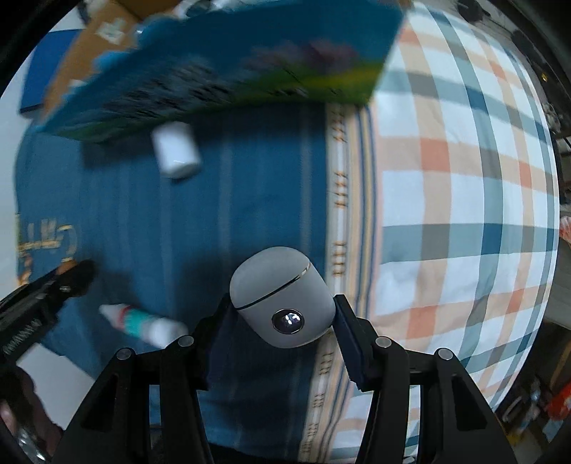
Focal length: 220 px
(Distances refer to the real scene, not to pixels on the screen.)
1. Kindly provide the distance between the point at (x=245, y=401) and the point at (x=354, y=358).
Somewhere around 185 mm.
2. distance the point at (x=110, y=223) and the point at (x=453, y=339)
Best guess: 376 mm.
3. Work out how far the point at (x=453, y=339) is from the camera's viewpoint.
Depth: 147 mm.
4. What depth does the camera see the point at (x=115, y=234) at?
Approximately 188 mm.
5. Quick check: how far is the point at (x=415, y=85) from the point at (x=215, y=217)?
~208 mm
